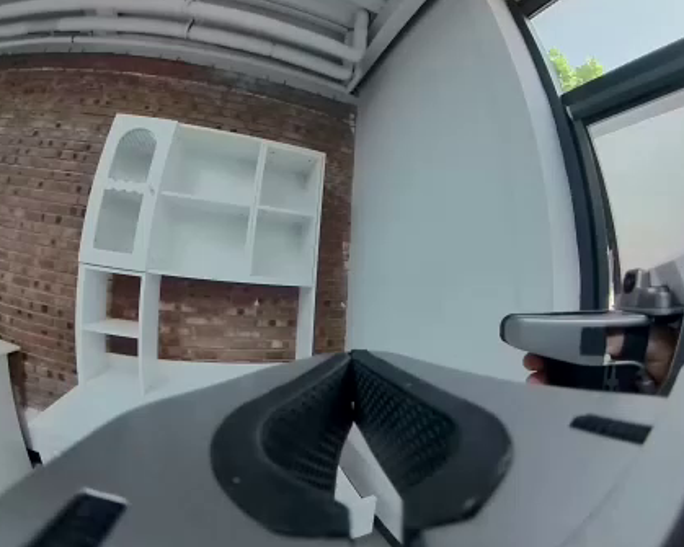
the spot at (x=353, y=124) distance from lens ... 1513 millimeters
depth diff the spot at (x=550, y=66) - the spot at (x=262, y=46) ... -396 millimeters
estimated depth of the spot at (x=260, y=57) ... 1066 millimeters
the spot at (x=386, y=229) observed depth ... 1162 millimeters
